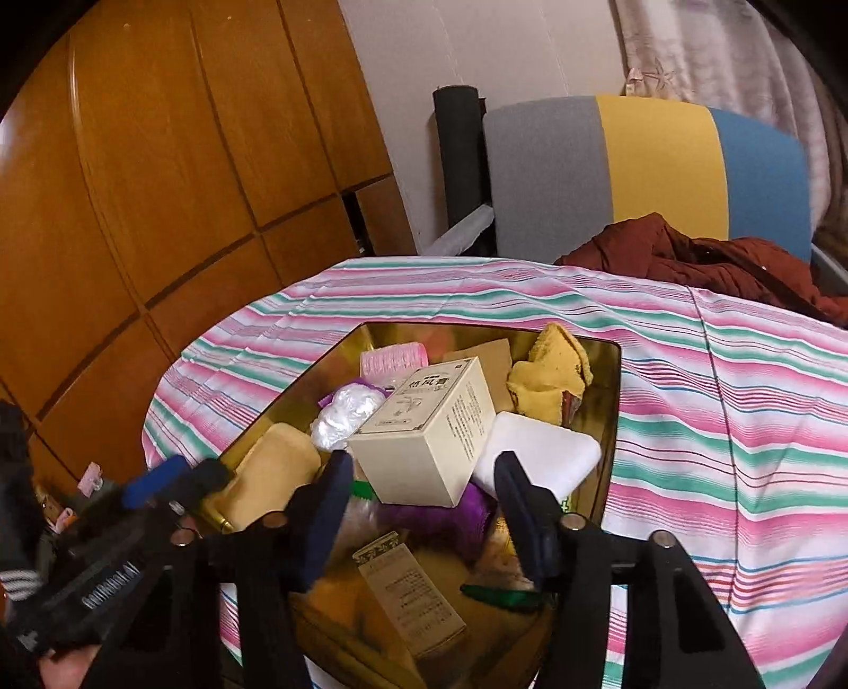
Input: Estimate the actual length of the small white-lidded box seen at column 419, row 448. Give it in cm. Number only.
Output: 9.8
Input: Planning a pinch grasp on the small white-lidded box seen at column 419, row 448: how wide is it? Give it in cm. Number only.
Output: 6.6
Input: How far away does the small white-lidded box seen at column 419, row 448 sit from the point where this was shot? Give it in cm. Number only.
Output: 15.5
